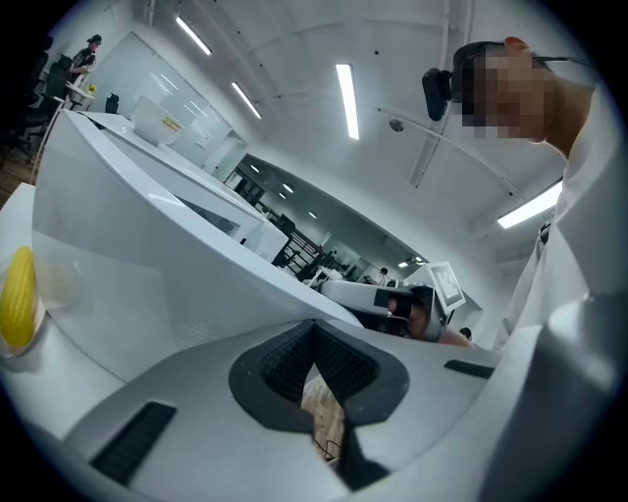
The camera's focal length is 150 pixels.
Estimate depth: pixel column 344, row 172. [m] Pixel column 344, row 172 appears at a camera distance of 3.296 metres.
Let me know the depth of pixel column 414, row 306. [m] From the viewpoint of this photo, pixel column 414, row 306 is 0.149 metres away.
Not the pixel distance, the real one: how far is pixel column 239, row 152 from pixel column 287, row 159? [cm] The vector from pixel column 239, row 152 to pixel column 287, row 159 has a length of 210.5 centimetres.
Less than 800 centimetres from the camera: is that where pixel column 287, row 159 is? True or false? true
